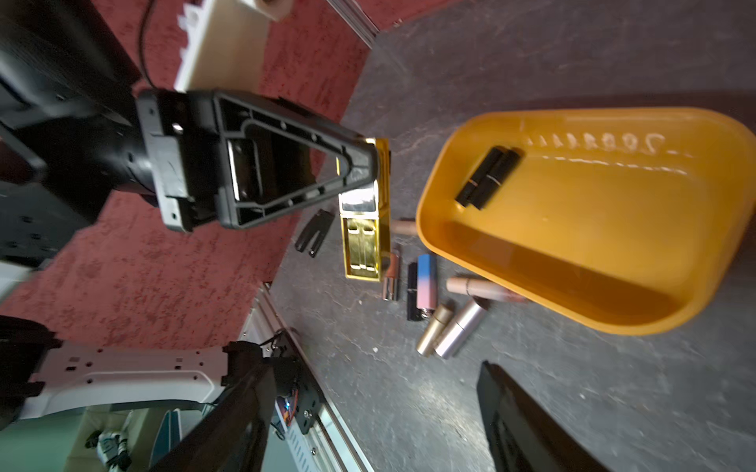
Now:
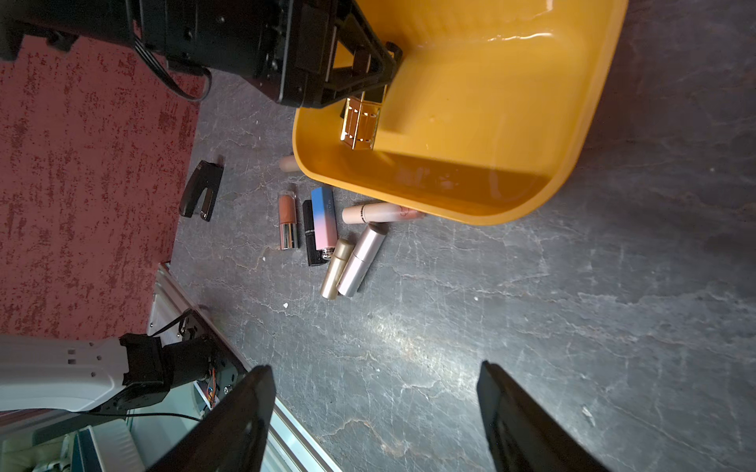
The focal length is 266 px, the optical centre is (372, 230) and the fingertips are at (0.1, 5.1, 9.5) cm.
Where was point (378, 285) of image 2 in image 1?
[474, 355]
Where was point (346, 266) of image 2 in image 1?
[445, 330]
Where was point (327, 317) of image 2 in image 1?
[416, 371]
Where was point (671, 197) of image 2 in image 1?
out of view
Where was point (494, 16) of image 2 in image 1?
[615, 146]
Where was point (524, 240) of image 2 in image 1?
[641, 351]
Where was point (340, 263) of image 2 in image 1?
[439, 325]
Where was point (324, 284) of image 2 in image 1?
[420, 340]
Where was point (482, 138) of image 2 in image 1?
[600, 247]
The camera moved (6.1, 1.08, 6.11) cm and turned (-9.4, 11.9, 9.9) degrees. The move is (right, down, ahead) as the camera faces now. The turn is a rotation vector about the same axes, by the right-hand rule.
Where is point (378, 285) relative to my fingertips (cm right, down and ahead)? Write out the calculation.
Same point in image 1: (474, 355)
Lens distortion: small
Without the rotation = (474, 355) rotated by (9.4, -11.9, -9.9) degrees = (425, 287)
Parallax in x = 425 − 378 = 47 px
Pixels from centre = 425 − 372 = 53 px
Depth = (focal length × move right − pixels from centre × move ahead) / parallax = (266 × 6.1 − 53 × 6.11) / 47 = (1622.6 − 323.83) / 47 = 1298.77 / 47 = 27.6 cm
Right of the camera ≈ 0.6 cm
Down from the camera ≈ 5.3 cm
Offset = (right, down, depth) − fingertips = (0.6, 5.3, 27.6) − (0.1, 5.1, 9.5) = (0.5, 0.2, 18.1) cm
Would the fingertips close on that exact spot? no
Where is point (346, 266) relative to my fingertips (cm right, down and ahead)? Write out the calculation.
Same point in image 1: (445, 330)
Lens distortion: small
Without the rotation = (445, 330) rotated by (9.4, -11.9, -9.9) degrees = (397, 272)
Parallax in x = 397 − 346 = 51 px
Pixels from centre = 397 − 372 = 25 px
Depth = (focal length × move right − pixels from centre × move ahead) / parallax = (266 × 6.1 − 25 × 6.11) / 51 = (1622.6 − 152.75) / 51 = 1469.85 / 51 = 28.8 cm
Right of the camera ≈ -2.8 cm
Down from the camera ≈ 3.6 cm
Offset = (right, down, depth) − fingertips = (-2.8, 3.6, 28.8) − (0.1, 5.1, 9.5) = (-2.9, -1.5, 19.3) cm
Would the fingertips close on that exact spot? no
